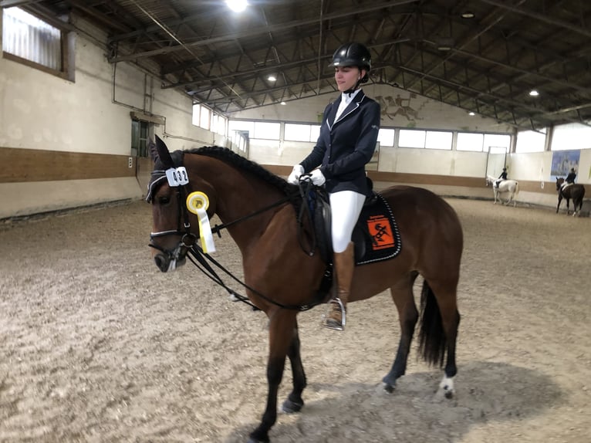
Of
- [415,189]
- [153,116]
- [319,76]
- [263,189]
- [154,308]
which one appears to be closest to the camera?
[263,189]

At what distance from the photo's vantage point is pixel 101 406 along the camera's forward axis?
7.68 ft

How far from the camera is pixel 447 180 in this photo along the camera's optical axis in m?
24.9

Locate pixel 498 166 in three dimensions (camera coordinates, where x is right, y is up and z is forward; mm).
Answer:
(13059, 3544, 24344)

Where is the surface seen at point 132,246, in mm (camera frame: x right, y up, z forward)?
(-2883, -443, 6695)

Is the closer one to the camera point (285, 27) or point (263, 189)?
point (263, 189)

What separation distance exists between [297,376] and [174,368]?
1006 mm

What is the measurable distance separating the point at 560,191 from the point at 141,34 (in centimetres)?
1758

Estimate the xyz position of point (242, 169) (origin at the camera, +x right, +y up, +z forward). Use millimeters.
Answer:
(-304, 300, 2182)

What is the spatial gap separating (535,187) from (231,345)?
22796 mm

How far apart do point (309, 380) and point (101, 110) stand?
10.9m

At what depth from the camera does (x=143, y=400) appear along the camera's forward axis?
243cm

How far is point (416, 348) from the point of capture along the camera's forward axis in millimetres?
3387

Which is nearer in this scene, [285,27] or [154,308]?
[154,308]

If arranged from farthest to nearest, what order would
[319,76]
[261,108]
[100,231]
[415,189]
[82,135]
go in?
1. [261,108]
2. [319,76]
3. [82,135]
4. [100,231]
5. [415,189]

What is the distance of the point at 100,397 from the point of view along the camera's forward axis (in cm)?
244

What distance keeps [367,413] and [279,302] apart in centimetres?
100

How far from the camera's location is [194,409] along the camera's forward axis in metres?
2.37

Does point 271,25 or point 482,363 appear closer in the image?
point 482,363

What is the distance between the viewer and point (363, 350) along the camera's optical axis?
334 centimetres

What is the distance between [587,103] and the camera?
16.0 meters

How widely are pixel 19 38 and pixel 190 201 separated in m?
8.85

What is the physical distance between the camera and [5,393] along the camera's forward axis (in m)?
2.40
